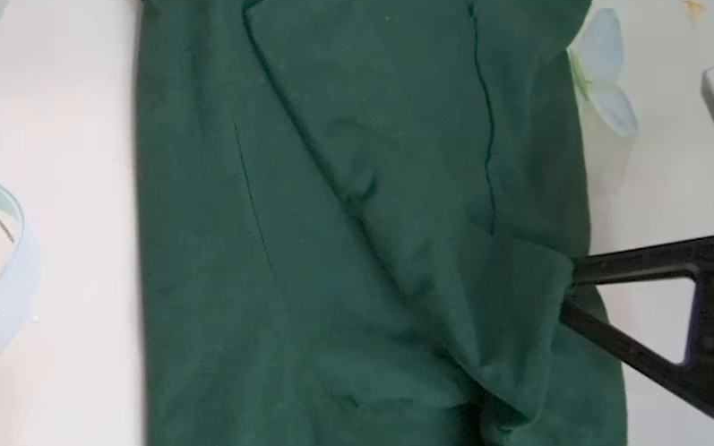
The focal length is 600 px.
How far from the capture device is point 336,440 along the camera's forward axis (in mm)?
279

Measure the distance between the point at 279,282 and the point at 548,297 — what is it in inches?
4.93

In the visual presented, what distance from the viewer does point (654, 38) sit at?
492 mm

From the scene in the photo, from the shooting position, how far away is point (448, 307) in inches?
12.14

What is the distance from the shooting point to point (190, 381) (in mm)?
242

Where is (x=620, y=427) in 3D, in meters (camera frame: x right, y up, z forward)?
(0.127, -0.098, 0.397)

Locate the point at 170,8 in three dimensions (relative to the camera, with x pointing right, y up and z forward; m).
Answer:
(-0.080, 0.089, 0.249)

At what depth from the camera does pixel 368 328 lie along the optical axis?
0.300m

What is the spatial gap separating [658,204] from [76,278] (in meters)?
0.377

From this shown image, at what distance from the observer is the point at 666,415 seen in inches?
17.02

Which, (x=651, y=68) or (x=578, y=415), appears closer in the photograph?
(x=578, y=415)

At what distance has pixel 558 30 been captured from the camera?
0.398 metres

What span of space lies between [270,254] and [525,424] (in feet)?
0.452

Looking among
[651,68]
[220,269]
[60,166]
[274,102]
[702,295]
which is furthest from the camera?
[651,68]

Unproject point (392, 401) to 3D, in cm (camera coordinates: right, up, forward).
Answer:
(1.1, -7.5, 30.7)

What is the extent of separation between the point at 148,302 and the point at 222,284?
3.3 cm

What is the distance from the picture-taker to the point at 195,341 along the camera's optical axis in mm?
244

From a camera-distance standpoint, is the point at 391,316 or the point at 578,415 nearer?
the point at 391,316

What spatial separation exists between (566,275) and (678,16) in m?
0.273

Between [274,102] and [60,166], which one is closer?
[60,166]

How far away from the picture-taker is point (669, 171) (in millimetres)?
478

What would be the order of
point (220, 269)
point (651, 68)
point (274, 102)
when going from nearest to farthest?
point (220, 269) < point (274, 102) < point (651, 68)

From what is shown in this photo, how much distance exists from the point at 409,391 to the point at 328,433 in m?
0.047
